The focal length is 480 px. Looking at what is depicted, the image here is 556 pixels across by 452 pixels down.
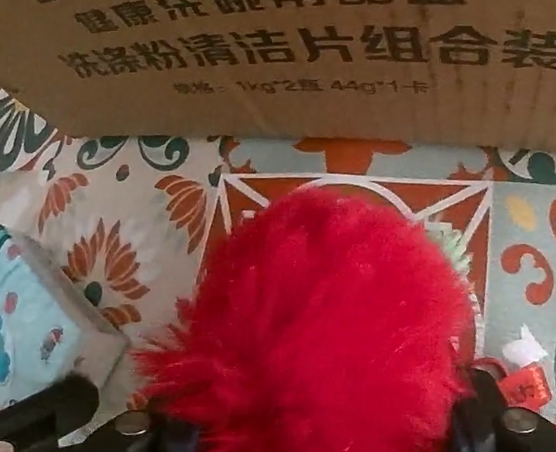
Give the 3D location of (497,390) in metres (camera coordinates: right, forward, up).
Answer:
(0.046, 0.090, -0.036)

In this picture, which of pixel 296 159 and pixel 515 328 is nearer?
pixel 515 328

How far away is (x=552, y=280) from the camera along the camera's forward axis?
0.12m

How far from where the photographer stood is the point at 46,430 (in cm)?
11.9

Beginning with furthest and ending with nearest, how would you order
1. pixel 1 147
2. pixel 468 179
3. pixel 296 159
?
pixel 1 147 → pixel 296 159 → pixel 468 179

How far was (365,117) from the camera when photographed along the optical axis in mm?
129

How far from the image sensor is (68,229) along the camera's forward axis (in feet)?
0.62

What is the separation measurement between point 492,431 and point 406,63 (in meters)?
0.08

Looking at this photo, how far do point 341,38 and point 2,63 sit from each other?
0.11m

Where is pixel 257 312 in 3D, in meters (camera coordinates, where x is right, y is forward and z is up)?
(-0.004, 0.088, -0.016)

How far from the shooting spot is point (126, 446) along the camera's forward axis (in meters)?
0.08

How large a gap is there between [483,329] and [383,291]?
0.05 meters

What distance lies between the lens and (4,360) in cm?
14.3

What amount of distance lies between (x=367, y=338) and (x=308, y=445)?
0.02 m

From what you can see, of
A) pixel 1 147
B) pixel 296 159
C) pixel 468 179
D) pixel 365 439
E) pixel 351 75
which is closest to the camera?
pixel 365 439

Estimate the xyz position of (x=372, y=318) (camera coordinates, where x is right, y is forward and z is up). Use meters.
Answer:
(0.017, 0.085, -0.017)

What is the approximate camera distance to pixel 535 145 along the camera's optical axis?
121mm

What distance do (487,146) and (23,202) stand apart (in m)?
0.20

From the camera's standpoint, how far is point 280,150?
0.526 feet

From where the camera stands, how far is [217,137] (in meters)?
0.17

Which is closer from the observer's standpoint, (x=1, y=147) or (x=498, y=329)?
(x=498, y=329)

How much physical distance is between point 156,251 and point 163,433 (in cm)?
9.2

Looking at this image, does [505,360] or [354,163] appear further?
[354,163]
